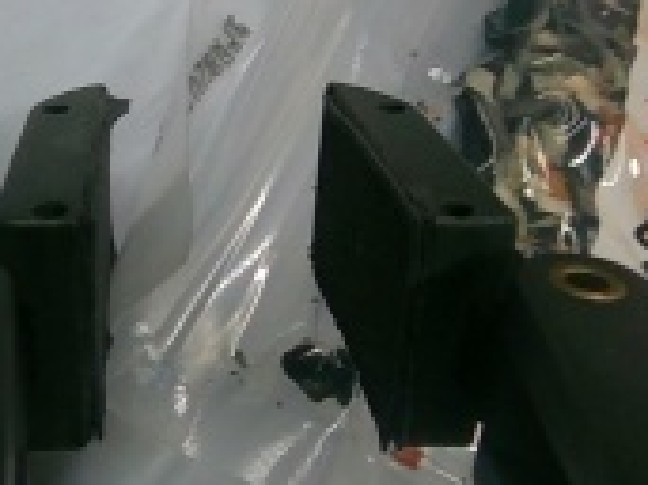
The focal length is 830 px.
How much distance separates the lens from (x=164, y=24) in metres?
0.128

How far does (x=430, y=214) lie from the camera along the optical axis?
79 mm

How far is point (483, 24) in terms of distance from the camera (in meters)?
0.150

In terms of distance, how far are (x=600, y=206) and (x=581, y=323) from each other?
7.3cm

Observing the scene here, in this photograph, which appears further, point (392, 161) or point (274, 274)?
point (274, 274)

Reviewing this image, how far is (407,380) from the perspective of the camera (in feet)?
0.277

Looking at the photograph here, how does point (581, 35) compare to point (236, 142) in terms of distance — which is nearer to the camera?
point (236, 142)

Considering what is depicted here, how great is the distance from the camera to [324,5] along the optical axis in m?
0.139

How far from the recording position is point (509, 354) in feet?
0.257

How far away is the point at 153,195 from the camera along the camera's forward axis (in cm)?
11.0

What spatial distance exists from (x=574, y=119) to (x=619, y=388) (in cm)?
9.0

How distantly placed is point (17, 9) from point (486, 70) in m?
0.078

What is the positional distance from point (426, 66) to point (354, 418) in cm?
6.2

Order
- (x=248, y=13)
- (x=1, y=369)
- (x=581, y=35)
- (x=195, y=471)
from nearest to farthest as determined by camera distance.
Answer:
(x=1, y=369) < (x=195, y=471) < (x=248, y=13) < (x=581, y=35)

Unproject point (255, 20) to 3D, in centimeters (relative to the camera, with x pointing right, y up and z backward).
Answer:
(-1.1, 3.7, -13.4)

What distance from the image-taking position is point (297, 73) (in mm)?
129

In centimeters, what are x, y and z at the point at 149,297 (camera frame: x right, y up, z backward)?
(-2.3, -0.7, -10.5)

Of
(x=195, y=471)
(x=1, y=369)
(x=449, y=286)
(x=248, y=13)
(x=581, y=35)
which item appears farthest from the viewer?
(x=581, y=35)

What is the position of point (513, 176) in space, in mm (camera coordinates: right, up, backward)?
(29, 11, -136)

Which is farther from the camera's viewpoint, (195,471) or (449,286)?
(195,471)

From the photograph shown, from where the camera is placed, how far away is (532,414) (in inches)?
2.86

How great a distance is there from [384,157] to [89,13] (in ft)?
0.199
